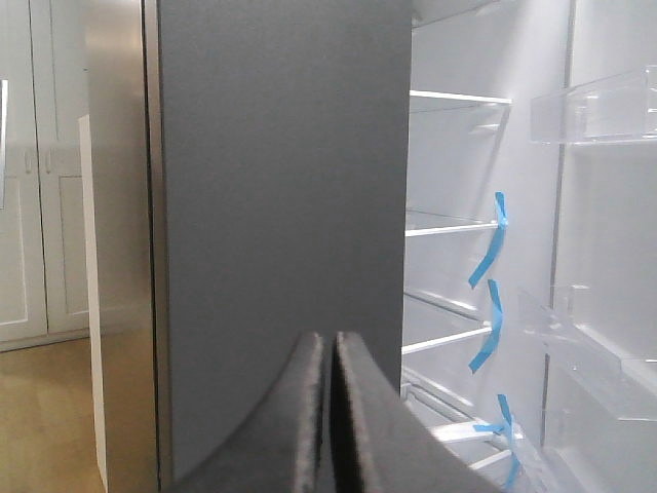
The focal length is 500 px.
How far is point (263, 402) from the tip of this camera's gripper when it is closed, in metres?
0.035

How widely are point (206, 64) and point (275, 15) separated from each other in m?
0.112

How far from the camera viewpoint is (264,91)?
63.2 centimetres

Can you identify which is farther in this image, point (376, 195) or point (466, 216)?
point (466, 216)

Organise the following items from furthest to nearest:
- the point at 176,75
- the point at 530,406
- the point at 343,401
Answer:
the point at 530,406 > the point at 176,75 > the point at 343,401

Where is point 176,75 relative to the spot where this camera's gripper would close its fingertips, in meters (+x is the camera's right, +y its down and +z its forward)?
(-0.172, -0.202, 0.456)

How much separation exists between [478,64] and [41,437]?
1.686 m

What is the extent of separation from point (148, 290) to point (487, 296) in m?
0.746

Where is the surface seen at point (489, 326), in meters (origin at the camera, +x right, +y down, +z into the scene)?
(0.345, 0.215, 1.095)

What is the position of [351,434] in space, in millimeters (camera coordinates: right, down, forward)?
(3, 32, 78)

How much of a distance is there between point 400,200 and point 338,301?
0.579 ft

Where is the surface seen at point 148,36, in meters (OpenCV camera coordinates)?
(-0.201, -0.211, 0.569)

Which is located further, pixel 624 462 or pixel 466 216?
pixel 466 216

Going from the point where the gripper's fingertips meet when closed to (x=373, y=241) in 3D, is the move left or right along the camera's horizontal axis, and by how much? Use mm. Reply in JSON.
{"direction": "right", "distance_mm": 66}

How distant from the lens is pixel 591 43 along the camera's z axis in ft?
2.866

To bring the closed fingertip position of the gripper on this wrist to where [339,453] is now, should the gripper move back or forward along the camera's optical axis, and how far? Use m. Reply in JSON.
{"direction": "back", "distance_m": 0.023}

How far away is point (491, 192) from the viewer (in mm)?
1072

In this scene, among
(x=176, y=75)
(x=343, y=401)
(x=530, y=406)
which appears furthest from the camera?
(x=530, y=406)

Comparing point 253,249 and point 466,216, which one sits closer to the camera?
point 253,249

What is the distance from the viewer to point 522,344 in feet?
3.444

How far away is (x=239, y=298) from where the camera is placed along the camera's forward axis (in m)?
0.651

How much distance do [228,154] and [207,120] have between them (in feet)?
0.153

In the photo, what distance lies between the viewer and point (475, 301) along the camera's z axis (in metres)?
1.142

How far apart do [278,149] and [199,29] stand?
0.546ft

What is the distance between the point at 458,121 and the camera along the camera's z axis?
1139 mm

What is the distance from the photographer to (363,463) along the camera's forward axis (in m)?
0.067

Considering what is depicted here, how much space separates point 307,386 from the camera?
0.087 metres
